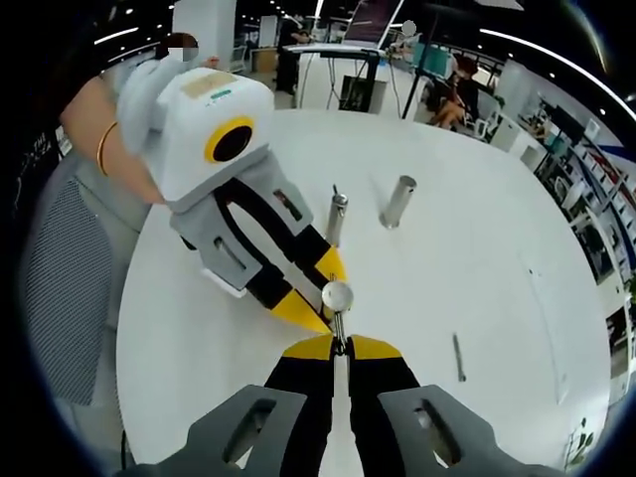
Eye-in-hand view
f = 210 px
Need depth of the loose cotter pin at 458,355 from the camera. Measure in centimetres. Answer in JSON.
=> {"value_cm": 16}
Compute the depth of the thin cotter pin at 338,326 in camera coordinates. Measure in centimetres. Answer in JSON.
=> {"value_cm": 12}
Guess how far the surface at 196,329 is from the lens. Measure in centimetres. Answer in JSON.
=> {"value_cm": 15}
